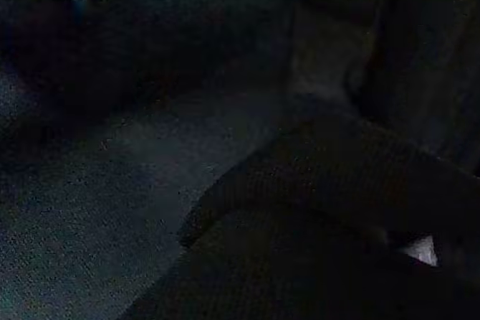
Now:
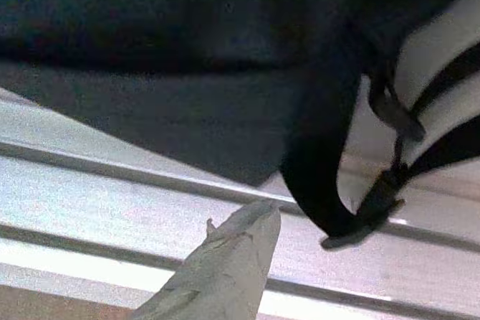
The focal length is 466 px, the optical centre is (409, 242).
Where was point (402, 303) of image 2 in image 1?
out of view
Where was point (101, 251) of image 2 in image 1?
out of view
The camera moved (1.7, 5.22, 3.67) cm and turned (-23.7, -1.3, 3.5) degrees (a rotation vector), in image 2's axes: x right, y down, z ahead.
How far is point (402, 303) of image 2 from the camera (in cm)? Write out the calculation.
In image 1: out of view, so can't triangulate
Depth by eye ≈ 24.6 cm
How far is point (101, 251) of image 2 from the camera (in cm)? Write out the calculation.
In image 1: out of view, so can't triangulate
Depth by eye ≈ 23.1 cm
